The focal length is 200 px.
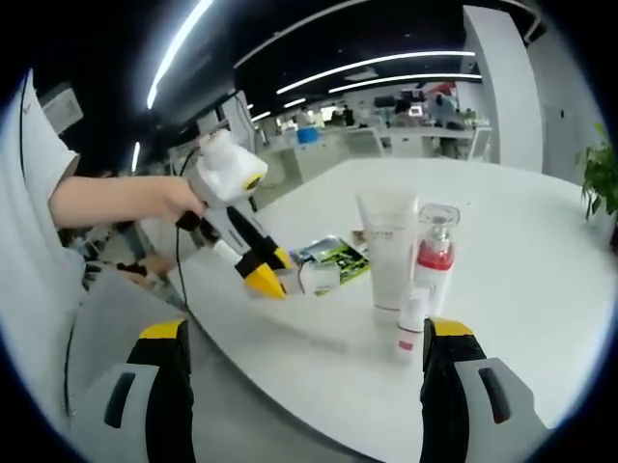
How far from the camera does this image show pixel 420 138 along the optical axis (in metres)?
1.870

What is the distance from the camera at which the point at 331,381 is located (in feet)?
0.650

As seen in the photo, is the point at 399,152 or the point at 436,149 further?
the point at 436,149

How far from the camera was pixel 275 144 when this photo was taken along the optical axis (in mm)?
3426

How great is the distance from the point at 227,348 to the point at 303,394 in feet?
0.484

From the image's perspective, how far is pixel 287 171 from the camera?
352.5cm

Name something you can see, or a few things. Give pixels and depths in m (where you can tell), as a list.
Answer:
- gripped bottle [319, 277]: 0.227 m
- sachet [338, 258]

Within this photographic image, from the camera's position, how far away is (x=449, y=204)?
0.472 meters

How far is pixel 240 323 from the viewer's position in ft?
1.035

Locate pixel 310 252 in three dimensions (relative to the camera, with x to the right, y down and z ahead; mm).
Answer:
(10, 43, 450)

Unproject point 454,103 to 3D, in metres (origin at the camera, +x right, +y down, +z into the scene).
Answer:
(3.056, -2.663, 2.733)

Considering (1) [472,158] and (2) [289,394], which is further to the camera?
(1) [472,158]

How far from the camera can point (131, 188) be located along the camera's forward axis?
7.48 inches

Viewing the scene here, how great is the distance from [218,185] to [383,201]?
0.554ft

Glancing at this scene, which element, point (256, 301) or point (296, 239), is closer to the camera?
point (256, 301)

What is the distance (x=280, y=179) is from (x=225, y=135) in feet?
11.834

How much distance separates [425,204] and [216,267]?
1.961ft

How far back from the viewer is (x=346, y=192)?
73.0 centimetres
